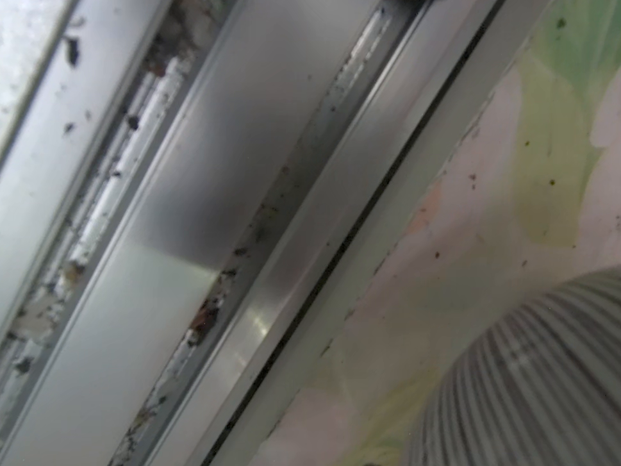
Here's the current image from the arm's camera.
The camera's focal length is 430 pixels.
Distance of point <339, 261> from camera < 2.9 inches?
No.
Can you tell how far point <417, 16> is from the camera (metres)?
Along the camera's viewing axis, point <417, 16> is 0.09 metres out.
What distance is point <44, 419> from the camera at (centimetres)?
Point <44, 419> has a depth from the camera of 11 centimetres.
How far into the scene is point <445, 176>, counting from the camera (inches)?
In camera coordinates, point <445, 176> has a depth of 4 inches.
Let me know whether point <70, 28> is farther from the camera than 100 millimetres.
No.
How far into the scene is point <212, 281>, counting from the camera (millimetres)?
The camera sees point <212, 281> at a depth of 103 millimetres.
